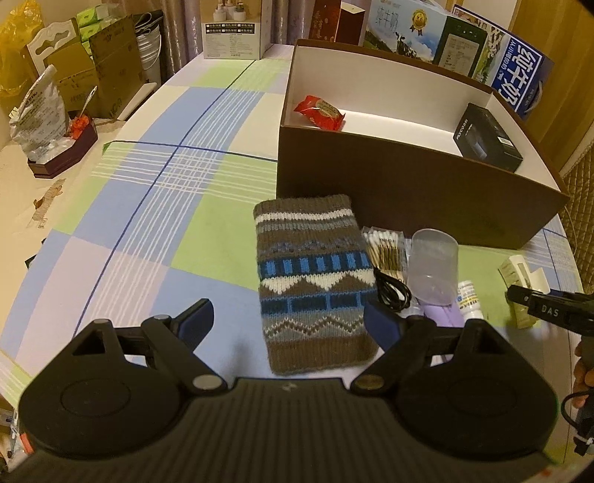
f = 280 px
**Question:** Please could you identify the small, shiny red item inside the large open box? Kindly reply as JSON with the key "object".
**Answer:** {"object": "red wrapped packet"}

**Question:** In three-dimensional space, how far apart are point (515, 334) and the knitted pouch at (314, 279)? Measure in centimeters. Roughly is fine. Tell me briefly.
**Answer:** approx 25 centimeters

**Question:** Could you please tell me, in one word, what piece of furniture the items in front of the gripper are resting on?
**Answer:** Table

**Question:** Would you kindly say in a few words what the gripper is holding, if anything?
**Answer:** Nothing; it is empty.

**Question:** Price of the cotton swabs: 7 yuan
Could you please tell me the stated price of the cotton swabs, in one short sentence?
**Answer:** The cotton swabs cost 7 yuan.

